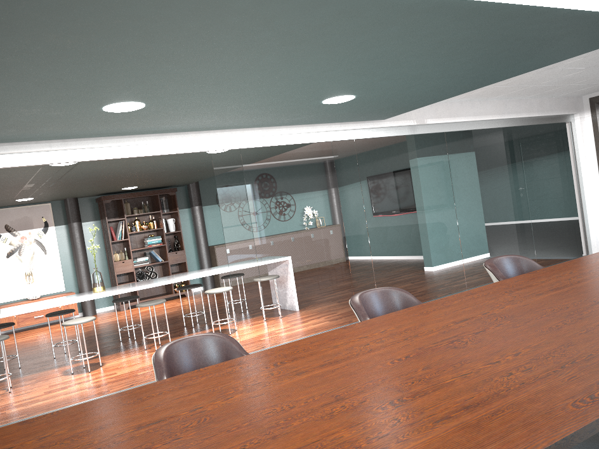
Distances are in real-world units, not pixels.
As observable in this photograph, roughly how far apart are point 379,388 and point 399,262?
4.23 meters

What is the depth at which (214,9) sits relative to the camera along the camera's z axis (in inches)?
79.9

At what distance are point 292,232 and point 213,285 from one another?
5.88 meters

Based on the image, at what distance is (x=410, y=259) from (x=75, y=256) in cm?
613

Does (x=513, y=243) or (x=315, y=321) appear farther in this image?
(x=513, y=243)

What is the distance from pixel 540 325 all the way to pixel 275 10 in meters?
1.56

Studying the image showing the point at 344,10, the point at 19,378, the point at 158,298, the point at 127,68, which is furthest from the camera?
the point at 158,298

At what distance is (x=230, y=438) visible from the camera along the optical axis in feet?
4.83

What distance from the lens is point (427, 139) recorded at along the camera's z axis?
20.1 ft

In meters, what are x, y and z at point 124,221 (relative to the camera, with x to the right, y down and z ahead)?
(-3.03, -0.06, 9.73)

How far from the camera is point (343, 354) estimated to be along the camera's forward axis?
83.7 inches

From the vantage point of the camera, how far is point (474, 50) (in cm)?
328

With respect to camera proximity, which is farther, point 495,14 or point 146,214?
point 146,214

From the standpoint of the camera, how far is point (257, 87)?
3387mm

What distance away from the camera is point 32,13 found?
1822 millimetres

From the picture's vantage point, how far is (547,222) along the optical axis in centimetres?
714

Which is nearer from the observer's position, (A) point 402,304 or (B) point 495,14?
(B) point 495,14

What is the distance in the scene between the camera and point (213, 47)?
97.3 inches

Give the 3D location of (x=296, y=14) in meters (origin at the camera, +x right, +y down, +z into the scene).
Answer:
(-0.01, -0.83, 2.21)

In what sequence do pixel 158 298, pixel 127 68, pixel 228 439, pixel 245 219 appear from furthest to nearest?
pixel 158 298 > pixel 245 219 > pixel 127 68 > pixel 228 439

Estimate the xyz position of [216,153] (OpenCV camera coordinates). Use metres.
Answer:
(-0.71, -0.62, 4.85)

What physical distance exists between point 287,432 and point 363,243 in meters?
4.22

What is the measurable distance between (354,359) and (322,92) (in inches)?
88.8
